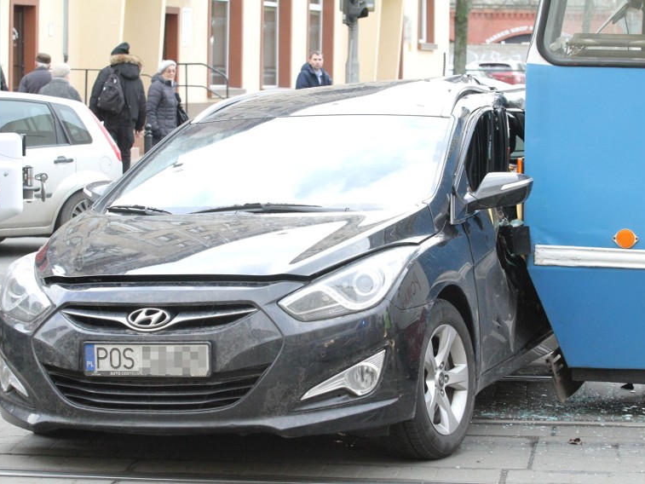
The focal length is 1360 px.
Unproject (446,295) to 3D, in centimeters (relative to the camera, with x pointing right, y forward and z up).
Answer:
(51, 562, -22)

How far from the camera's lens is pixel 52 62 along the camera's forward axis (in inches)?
907

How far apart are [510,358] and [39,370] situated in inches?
89.4

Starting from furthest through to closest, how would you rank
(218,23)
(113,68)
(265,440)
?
(218,23), (113,68), (265,440)

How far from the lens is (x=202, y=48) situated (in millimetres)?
28076

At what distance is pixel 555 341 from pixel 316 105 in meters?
1.73

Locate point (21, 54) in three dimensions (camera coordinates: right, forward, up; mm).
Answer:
(-4955, 22478, 3095)

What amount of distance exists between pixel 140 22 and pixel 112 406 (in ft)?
69.2

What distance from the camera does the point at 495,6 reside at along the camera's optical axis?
256ft

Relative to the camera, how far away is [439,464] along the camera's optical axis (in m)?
5.48

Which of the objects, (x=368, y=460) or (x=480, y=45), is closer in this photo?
(x=368, y=460)

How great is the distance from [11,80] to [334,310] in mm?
17813

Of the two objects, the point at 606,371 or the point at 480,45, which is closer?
the point at 606,371

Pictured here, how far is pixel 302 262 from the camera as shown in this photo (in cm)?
515

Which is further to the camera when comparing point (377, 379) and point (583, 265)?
point (583, 265)

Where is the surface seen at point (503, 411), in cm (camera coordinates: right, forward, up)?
(87, 654, -82)

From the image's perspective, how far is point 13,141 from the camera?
8.62m

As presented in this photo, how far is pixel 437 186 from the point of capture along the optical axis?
5.90 meters

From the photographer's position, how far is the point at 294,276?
5.09 m

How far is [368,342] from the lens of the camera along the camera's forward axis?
5.04 metres

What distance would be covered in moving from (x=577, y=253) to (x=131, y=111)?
12.3 metres

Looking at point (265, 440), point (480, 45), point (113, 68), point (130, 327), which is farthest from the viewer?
point (480, 45)

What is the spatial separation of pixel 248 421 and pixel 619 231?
6.74ft
